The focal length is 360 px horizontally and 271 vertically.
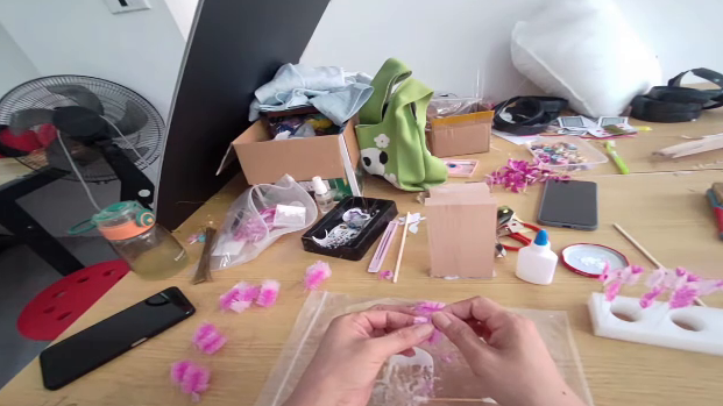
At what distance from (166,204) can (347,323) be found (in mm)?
421

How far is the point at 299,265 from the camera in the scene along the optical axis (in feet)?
1.797

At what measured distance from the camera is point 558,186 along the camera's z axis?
0.642m

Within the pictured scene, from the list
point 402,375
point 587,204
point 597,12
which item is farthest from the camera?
point 597,12

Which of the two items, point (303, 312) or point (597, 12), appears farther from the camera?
point (597, 12)

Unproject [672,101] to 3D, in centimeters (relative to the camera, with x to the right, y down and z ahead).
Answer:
(73.8, -31.9, 86.0)

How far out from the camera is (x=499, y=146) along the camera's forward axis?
0.845 meters

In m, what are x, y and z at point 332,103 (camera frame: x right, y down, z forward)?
(-0.052, -0.241, 0.660)

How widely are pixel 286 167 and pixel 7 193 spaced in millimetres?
1004

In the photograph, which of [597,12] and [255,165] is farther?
[597,12]

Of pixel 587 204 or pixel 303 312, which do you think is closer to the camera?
pixel 303 312

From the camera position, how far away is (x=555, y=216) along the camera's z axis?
0.560m

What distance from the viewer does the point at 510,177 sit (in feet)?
2.207

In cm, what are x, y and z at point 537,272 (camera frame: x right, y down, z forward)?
(20.8, 10.9, 43.2)

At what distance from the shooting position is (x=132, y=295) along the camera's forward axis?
0.527 meters

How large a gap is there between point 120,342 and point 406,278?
374 mm

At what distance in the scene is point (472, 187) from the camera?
0.647 metres

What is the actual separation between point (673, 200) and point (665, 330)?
341 mm

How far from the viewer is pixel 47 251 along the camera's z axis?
4.193ft

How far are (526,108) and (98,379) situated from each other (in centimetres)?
112.1

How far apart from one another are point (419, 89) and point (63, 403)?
0.739m

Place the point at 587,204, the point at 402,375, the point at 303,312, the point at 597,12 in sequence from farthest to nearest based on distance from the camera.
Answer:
the point at 597,12, the point at 587,204, the point at 303,312, the point at 402,375

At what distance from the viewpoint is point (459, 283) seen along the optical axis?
46.9 cm
